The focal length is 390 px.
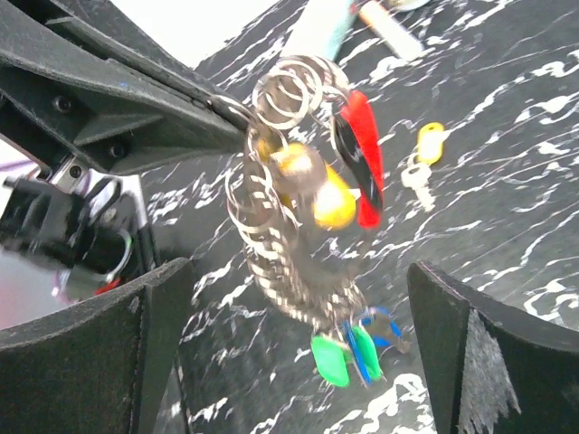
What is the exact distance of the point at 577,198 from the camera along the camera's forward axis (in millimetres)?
299

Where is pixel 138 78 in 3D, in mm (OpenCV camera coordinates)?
(-57, -53, 153)

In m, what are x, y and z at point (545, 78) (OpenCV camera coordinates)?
(0.245, -0.133, 0.355)

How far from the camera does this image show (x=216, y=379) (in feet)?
1.27

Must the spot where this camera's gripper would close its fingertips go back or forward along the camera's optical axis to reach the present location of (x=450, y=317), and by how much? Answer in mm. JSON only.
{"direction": "back", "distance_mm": 49}

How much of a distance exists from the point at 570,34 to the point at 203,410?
1.674ft

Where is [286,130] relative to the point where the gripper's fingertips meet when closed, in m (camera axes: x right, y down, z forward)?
(-0.005, -0.054, 0.011)

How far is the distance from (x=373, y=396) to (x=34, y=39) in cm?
30.9

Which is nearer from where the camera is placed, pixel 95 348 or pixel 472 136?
pixel 95 348

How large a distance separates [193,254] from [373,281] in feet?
0.73

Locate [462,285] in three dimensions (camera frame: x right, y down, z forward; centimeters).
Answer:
(4.9, 1.9, 10.7)

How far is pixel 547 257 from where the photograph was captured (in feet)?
0.96

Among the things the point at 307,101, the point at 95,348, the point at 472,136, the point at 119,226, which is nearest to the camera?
the point at 95,348

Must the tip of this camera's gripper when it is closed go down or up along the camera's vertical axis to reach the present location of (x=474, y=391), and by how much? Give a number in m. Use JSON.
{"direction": "down", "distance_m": 0.020}

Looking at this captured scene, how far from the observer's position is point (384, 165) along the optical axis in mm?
399

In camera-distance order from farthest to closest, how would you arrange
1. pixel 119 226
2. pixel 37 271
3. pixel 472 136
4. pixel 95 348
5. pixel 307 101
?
pixel 37 271, pixel 119 226, pixel 472 136, pixel 307 101, pixel 95 348

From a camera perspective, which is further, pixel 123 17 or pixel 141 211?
pixel 141 211

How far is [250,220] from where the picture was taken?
6.57 inches

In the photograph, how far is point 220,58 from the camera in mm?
622

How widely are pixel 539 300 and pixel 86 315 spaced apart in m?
0.31

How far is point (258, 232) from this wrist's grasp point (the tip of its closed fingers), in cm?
2.7

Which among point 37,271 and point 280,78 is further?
point 37,271

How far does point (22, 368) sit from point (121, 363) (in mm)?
33

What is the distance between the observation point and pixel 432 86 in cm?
41.2

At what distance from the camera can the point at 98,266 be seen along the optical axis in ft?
1.58

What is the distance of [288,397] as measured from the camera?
1.131 feet

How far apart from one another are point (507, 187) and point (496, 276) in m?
0.08
